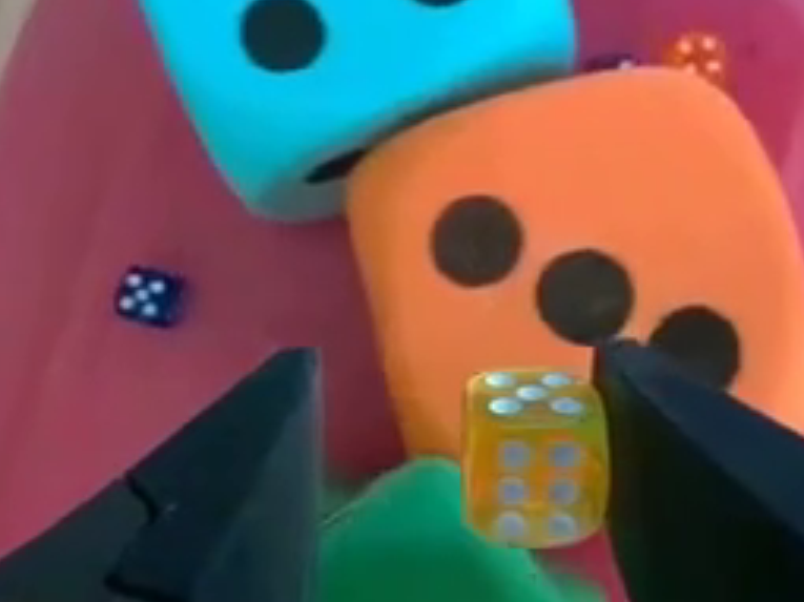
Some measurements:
<question>Suppose a caption reads 'the tiny blue die near (140, 297) appears on the right side of the orange die near (591, 282)'. Is the caption correct?</question>
<answer>no</answer>
<question>If a laser pointer held at the orange die near (591, 282) put its dot on the tiny blue die near (140, 297), in which direction across the image was it shining, left or right?</question>
<answer>left</answer>
<question>Would the tiny yellow die near (537, 452) have a bigger row number than the orange die near (591, 282) in an image array where row 0 is the top?</question>
<answer>yes</answer>
